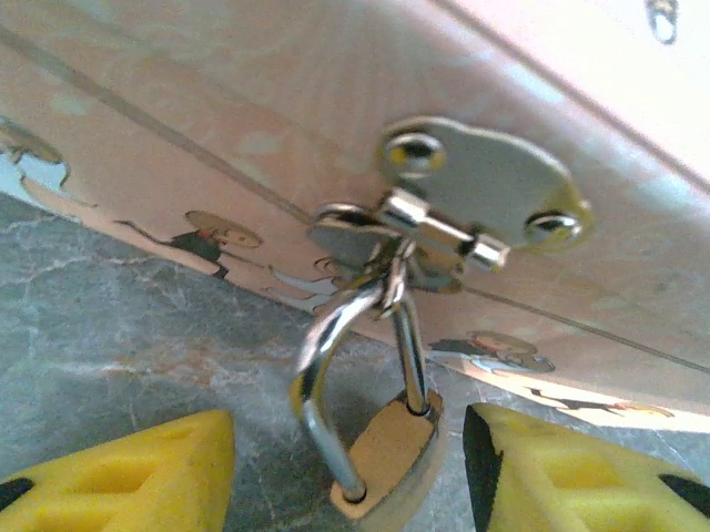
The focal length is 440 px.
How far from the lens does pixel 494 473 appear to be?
0.242 ft

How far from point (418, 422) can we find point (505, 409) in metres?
0.019

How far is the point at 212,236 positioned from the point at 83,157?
0.074ft

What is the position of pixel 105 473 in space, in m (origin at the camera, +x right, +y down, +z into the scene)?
(-0.039, 0.033, 0.069)

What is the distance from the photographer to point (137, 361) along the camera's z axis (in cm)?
9.2

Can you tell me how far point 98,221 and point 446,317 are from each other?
7.2 centimetres

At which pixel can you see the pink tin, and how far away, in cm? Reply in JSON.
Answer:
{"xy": [200, 122], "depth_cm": 4.5}

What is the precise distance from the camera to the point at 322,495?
0.101 m

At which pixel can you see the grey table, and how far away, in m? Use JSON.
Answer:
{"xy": [122, 331], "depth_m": 0.093}

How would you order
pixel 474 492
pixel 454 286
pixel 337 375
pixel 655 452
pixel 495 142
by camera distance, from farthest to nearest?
pixel 655 452, pixel 337 375, pixel 474 492, pixel 454 286, pixel 495 142

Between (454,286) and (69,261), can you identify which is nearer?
(454,286)

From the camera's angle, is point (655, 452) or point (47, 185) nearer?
point (47, 185)

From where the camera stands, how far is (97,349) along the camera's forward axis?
0.295ft

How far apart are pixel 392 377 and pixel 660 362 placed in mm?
61

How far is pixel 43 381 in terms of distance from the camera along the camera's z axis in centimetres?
8.5

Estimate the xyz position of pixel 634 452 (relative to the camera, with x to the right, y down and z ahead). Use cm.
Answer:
(4.5, 3.0, 6.9)

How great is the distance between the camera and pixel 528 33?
3.5cm

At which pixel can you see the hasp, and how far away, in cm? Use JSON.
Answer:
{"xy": [478, 194], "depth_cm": 4.1}

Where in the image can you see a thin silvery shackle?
(333,356)

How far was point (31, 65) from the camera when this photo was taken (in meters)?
0.044

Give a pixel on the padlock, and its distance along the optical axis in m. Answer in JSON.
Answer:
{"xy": [387, 454], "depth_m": 0.090}

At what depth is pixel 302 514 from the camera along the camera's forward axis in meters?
0.098
